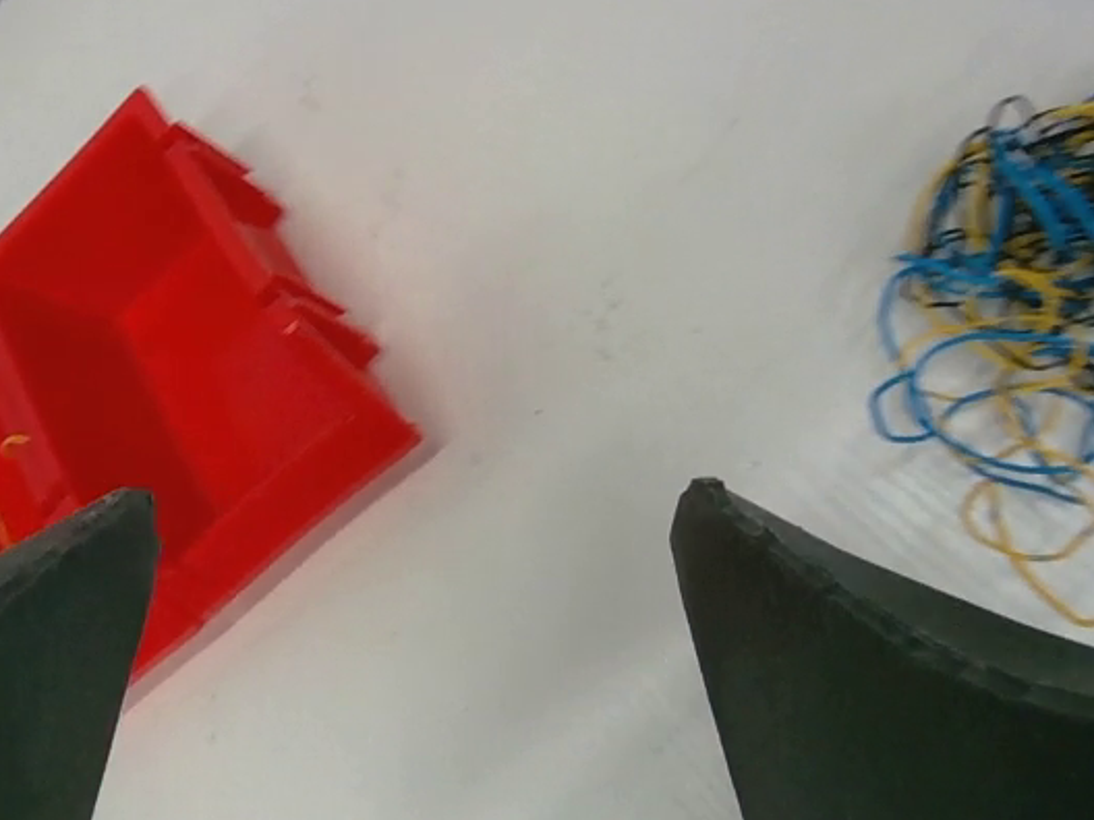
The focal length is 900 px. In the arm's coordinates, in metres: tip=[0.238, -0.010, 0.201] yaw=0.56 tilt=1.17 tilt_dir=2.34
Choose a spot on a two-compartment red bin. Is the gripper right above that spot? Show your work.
Two-compartment red bin: at (135, 359)
Spot straight below the gripper: (656, 564)
Gap right in the image: about -0.245 m
Gap up in the image: about 0.105 m
Image right, in the arm's axes = (cos(yaw), sin(yaw)) = (cos(0.56), sin(0.56)) = (0.847, 0.531)
Image up, in the arm's axes = (-sin(yaw), cos(yaw)) = (-0.531, 0.847)
Move = gap right * image right + gap up * image up = -0.245 * (0.847, 0.531) + 0.105 * (-0.531, 0.847) = (-0.263, -0.041) m
Goal = tip + move = (0.238, -0.010) + (-0.263, -0.041) = (-0.025, -0.051) m
Distance to move = sqrt((-0.263)^2 + (-0.041)^2) = 0.266 m
Lined up (within 0.02 m)? 0.266 >= 0.02, so no
